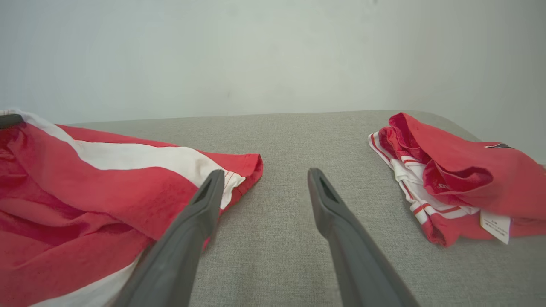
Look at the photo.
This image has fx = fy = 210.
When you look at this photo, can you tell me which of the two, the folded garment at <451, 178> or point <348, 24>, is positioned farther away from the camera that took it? point <348, 24>
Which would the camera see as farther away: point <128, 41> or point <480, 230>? point <128, 41>
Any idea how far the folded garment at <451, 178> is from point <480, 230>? 5.1 cm
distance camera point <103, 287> 14.2 cm
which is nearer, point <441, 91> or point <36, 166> point <36, 166>
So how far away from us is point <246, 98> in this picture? 60.8 cm
